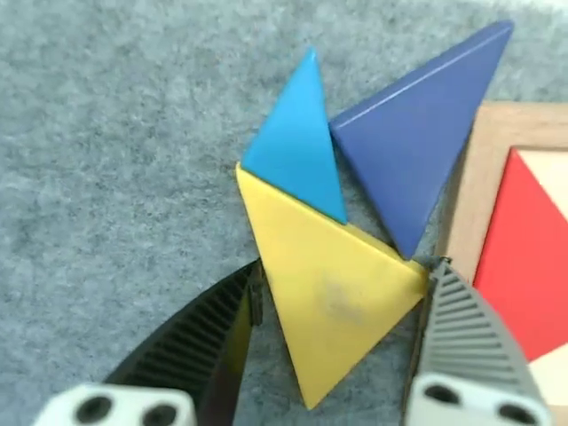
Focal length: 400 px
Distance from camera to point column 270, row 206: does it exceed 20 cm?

No

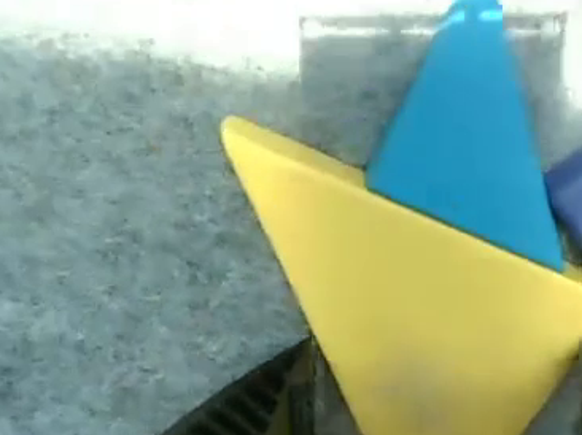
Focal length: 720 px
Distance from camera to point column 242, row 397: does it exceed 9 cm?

Yes

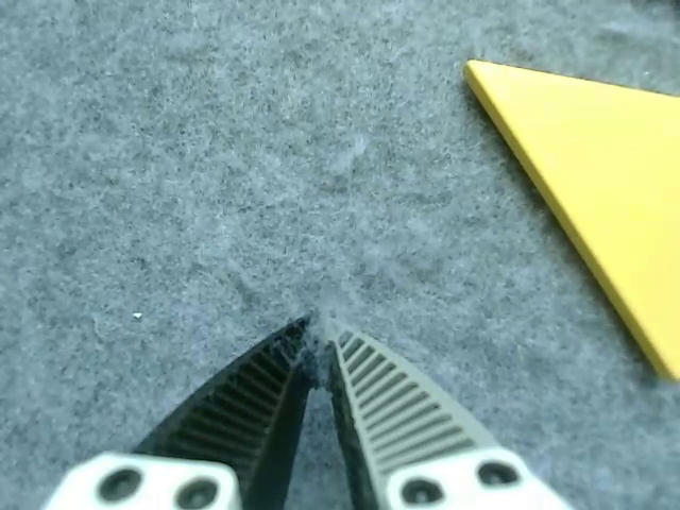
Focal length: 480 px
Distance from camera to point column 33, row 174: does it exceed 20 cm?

No

